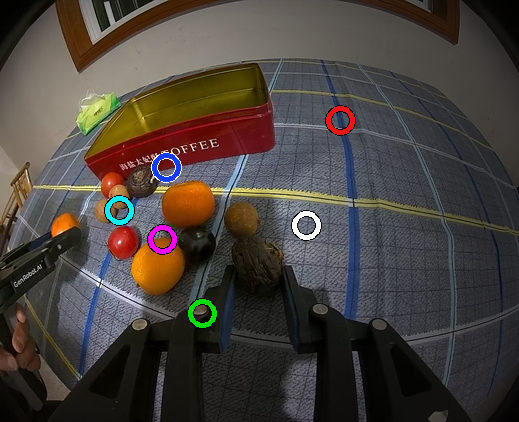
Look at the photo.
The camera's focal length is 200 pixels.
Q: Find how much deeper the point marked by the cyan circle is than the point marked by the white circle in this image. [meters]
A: 0.034 metres.
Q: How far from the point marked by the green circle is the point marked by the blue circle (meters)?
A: 0.172 metres.
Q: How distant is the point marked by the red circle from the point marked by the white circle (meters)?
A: 0.163 metres.
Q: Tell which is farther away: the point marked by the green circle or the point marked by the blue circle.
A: The point marked by the blue circle.
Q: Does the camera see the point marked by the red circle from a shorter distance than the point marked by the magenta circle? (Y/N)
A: N.
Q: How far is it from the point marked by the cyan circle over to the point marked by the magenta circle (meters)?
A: 0.106 metres.
